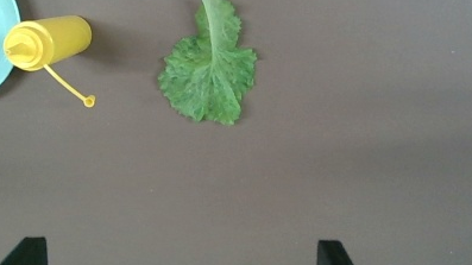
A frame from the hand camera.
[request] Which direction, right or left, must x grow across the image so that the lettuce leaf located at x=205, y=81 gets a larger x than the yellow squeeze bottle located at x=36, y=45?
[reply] right
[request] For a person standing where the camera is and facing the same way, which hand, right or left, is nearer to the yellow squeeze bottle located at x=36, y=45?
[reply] left
